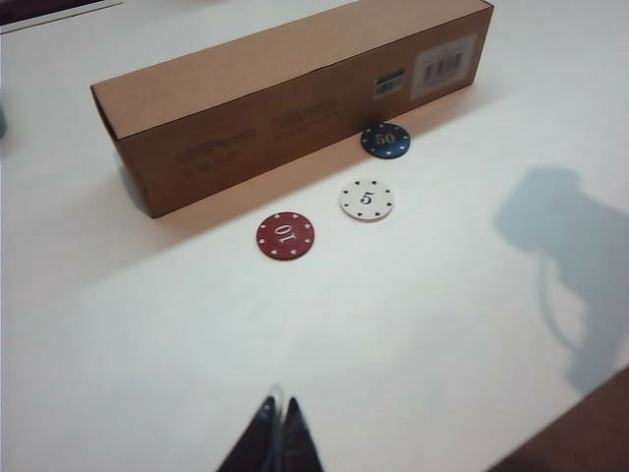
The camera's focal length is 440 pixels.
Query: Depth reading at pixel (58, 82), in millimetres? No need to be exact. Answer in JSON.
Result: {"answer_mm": 396}
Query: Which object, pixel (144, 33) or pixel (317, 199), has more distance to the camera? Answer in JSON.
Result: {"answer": "pixel (144, 33)"}
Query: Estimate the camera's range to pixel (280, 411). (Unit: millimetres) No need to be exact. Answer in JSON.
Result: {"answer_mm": 226}
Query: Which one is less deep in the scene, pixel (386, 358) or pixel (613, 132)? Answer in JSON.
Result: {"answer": "pixel (386, 358)"}
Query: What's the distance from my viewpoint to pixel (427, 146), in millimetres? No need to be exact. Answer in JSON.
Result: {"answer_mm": 344}
